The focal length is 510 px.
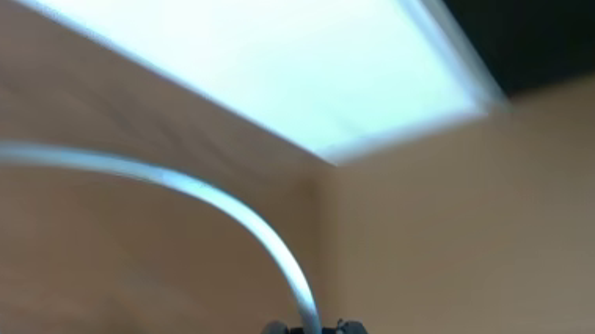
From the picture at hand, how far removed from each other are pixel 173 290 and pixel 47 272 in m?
0.17

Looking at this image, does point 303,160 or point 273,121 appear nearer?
point 273,121

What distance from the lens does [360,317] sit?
3.247 ft

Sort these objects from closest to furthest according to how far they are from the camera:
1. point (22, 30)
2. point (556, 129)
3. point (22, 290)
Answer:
1. point (22, 290)
2. point (22, 30)
3. point (556, 129)

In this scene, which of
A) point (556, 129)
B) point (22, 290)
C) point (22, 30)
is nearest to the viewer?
point (22, 290)

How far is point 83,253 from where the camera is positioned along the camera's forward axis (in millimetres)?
572

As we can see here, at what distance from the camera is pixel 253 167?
0.88 m

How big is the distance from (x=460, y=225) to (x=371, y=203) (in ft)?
0.63

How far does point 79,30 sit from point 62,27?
0.02 meters

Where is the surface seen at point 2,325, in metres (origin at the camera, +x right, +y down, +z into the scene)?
(-0.276, 0.149, 0.483)

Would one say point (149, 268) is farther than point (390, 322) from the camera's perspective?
No

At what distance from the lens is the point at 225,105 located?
2.768 feet

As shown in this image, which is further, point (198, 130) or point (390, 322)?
point (390, 322)

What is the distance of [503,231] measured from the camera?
87.2cm

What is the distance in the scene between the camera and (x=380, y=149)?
1057 mm

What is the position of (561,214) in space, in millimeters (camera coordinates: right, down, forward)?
(436, 78, 822)

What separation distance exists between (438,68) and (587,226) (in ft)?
1.14

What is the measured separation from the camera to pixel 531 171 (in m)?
0.87

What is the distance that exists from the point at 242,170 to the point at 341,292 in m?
0.35

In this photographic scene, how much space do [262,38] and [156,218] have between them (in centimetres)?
27.7

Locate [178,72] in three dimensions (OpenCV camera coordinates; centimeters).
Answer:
(-17.1, -13.6, 74.3)

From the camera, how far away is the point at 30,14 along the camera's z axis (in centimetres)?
59.4

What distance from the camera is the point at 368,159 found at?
1070 mm
